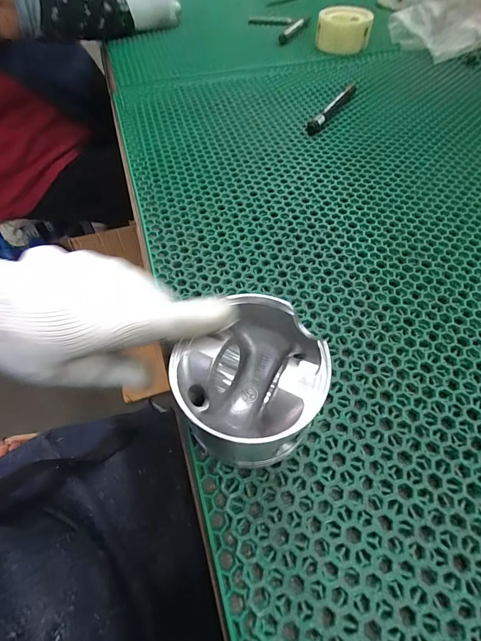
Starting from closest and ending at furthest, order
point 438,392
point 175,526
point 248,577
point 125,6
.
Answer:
point 248,577 → point 438,392 → point 175,526 → point 125,6

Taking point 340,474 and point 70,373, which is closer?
point 70,373

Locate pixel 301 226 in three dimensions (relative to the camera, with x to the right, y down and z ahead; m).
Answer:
(0.065, -0.099, 0.345)

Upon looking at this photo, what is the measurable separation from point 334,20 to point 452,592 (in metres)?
0.79

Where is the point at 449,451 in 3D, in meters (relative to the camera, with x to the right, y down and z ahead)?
(0.142, 0.089, 0.221)

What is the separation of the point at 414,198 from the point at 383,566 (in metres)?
0.35

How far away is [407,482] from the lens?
212 mm

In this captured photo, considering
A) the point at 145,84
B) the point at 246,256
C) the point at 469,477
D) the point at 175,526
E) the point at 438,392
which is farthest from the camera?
the point at 145,84

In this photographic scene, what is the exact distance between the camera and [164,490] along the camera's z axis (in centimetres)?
37.8

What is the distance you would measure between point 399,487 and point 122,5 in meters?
0.84

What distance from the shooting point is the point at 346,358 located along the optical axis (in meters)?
0.26

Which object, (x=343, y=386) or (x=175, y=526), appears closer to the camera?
(x=343, y=386)

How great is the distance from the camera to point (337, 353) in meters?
0.26

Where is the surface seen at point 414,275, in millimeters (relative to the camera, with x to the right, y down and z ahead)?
(162, -42, 304)

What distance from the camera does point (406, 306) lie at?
11.24 inches

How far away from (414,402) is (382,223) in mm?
195

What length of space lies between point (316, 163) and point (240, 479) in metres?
0.38

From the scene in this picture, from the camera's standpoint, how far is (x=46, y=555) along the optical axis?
0.25m

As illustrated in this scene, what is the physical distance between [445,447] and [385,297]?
0.13 m

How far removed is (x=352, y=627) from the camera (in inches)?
6.95

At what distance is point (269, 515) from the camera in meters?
0.20

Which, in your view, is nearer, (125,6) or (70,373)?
(70,373)

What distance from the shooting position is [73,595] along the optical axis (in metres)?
0.24
